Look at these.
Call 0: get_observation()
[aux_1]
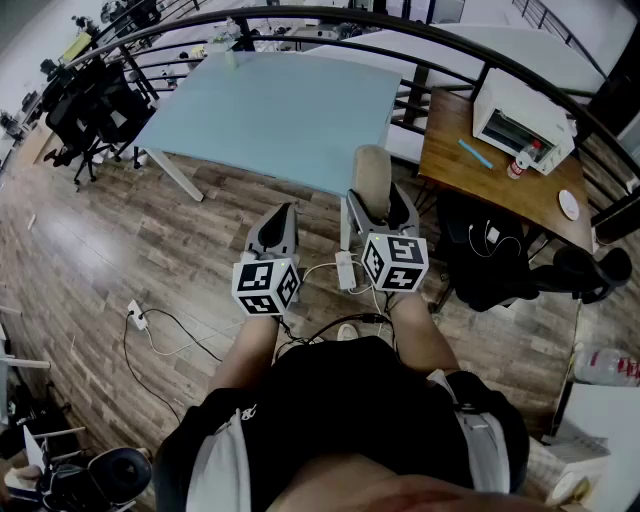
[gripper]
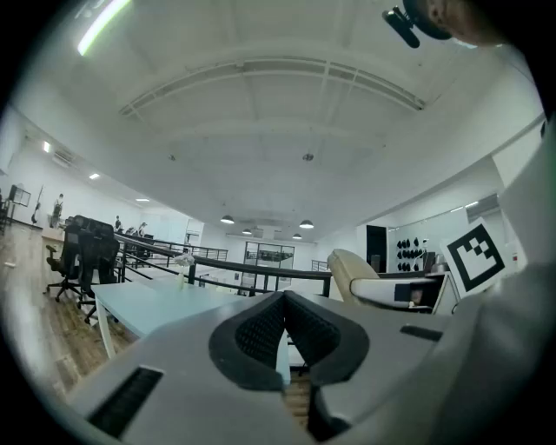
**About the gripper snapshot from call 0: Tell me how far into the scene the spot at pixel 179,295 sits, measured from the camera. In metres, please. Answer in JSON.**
{"value_m": 0.78}

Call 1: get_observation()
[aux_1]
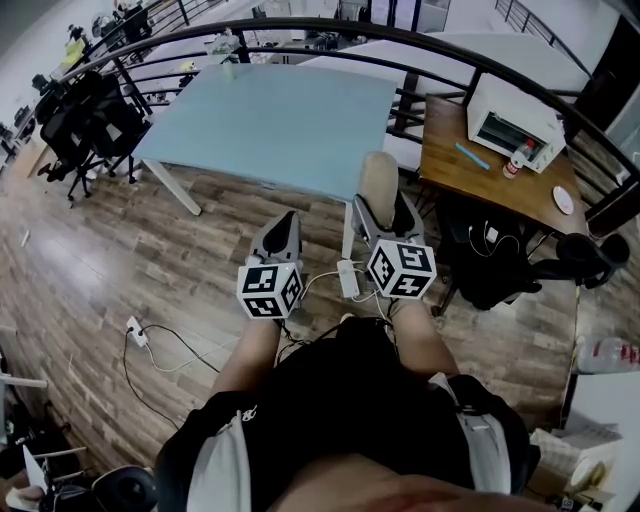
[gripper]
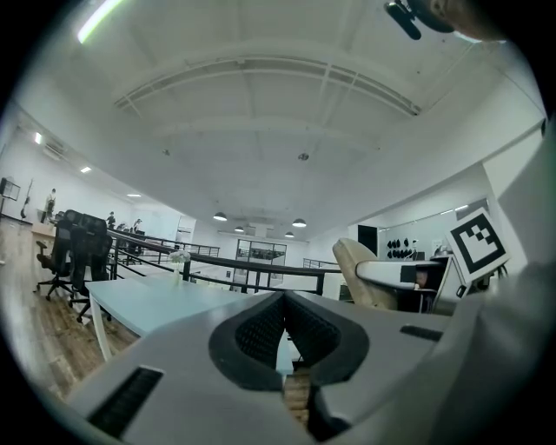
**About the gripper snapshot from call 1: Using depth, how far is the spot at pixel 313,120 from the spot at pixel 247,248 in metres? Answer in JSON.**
{"value_m": 7.03}

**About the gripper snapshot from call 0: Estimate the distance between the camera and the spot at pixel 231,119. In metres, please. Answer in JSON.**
{"value_m": 2.14}

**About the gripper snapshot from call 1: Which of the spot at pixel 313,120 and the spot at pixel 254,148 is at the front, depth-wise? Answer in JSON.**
{"value": "spot at pixel 313,120"}

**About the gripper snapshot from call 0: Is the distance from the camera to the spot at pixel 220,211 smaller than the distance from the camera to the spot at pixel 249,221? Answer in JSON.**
{"value": true}

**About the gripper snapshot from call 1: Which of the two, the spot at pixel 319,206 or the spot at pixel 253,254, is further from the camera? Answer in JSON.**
{"value": "spot at pixel 253,254"}

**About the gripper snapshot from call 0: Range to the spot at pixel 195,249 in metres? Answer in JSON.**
{"value_m": 5.35}

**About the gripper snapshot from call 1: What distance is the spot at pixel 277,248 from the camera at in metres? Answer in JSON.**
{"value_m": 7.96}

